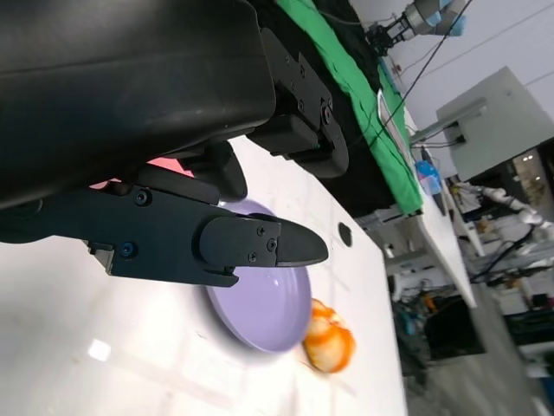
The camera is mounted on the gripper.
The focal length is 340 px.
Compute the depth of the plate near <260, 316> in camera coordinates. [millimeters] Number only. 438
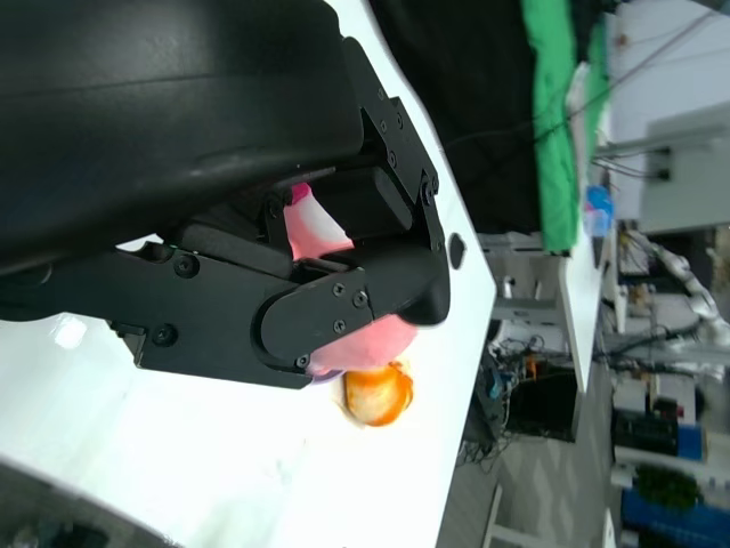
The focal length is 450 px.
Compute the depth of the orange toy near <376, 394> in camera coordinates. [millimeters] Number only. 455
